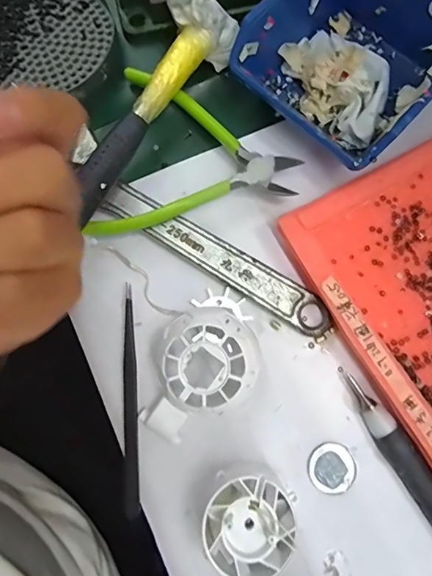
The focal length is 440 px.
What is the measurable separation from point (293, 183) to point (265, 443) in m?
0.169

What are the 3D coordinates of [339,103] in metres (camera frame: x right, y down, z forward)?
(0.088, -0.131, 0.296)

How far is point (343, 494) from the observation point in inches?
10.67

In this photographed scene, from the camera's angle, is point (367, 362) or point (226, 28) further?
point (226, 28)

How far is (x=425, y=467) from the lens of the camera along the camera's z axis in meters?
0.255

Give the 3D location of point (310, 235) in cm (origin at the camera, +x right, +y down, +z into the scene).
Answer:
(6.0, -3.4, 27.4)

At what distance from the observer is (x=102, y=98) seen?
315 mm

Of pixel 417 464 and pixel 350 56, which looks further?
pixel 350 56

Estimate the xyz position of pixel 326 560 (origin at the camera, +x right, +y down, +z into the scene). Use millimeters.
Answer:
(64, 154, 266)

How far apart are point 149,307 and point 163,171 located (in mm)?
98

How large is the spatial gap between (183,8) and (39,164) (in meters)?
0.195

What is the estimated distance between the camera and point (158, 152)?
1.031 ft

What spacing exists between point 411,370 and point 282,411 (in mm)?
82

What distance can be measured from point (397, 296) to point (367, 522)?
13.3 cm

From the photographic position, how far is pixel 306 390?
0.280 meters

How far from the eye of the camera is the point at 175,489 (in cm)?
27.2

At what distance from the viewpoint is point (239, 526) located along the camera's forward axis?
245mm

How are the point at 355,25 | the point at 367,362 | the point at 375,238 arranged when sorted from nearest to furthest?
the point at 367,362, the point at 375,238, the point at 355,25

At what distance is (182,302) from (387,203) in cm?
15.1

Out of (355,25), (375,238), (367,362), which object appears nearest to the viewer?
(367,362)

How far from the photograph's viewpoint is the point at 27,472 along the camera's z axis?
414 mm

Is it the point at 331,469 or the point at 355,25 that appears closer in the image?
the point at 331,469

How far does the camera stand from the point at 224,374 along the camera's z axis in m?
0.250
